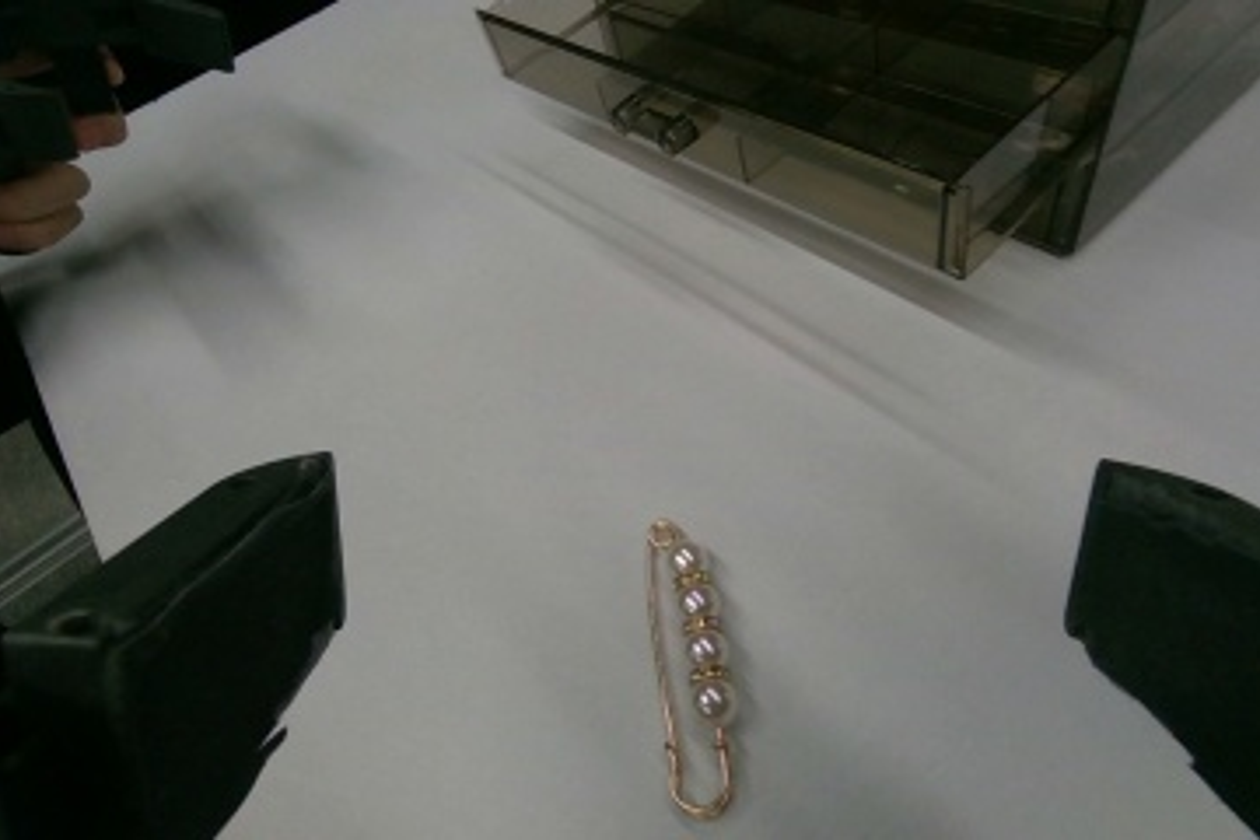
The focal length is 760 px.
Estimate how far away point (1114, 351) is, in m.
0.215
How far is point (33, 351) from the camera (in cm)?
35.9
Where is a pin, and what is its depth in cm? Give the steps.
Pixel: (670, 547)
Edge pixels: (658, 672), (725, 663)
Apparent size = sqrt((725 - 658)^2 + (672 - 663)^2) = 68 px
Real size ≈ 1.8 cm
Depth = focal length * real size / apparent size = 760 * 1.8 / 68 = 20.1 cm
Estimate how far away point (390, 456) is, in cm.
26.2
